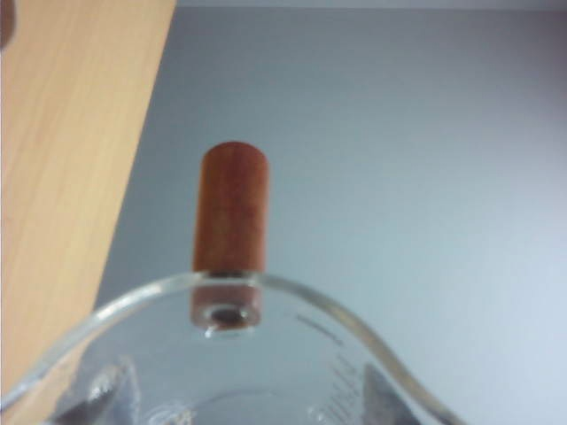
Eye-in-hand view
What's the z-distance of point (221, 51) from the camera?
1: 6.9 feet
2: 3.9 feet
1
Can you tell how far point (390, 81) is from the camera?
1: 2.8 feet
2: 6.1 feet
2
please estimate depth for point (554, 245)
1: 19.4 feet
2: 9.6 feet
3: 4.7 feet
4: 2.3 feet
3
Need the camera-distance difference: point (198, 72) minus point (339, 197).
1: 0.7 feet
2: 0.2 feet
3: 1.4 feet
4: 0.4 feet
3
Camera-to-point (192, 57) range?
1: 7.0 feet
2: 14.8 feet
1
